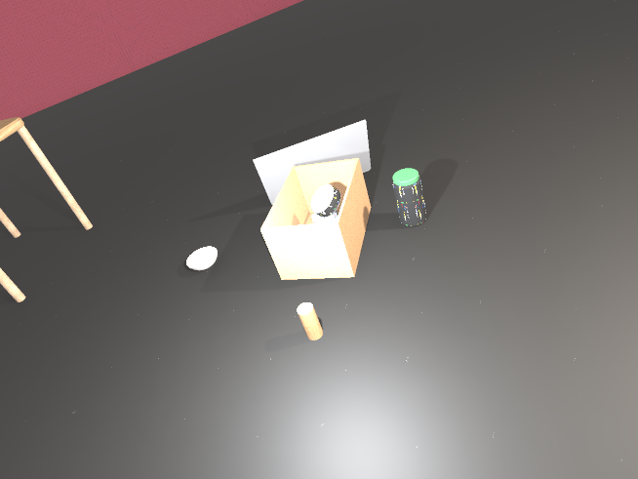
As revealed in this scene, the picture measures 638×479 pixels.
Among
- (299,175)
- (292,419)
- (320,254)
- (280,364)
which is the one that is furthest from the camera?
(299,175)

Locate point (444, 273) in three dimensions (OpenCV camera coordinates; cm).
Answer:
(29.3, 8.0, 108.0)

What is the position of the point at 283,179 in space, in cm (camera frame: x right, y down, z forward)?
(-11.3, -18.9, 145.2)

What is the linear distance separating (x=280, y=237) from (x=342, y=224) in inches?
6.21

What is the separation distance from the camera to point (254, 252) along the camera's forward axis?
1.354m

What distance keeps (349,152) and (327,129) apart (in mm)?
503

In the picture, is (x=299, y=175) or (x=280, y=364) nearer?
(x=280, y=364)

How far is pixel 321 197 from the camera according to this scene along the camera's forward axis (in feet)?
3.960

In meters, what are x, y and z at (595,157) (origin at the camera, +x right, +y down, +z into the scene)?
(0.766, -0.227, 1.272)

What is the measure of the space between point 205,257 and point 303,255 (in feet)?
1.291

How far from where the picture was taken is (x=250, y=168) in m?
1.812

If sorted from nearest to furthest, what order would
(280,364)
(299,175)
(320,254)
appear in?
(280,364) < (320,254) < (299,175)

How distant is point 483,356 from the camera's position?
0.883 metres

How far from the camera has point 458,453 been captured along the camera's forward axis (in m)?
0.758

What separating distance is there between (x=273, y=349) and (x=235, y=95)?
1.972 meters

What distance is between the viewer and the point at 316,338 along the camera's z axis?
3.357 feet

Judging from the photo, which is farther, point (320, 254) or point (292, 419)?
point (320, 254)

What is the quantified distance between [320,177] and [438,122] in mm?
614

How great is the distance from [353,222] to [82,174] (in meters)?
1.705

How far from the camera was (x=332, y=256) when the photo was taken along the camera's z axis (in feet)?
3.688

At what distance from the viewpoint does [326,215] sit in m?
1.201

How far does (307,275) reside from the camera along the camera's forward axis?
1.188m
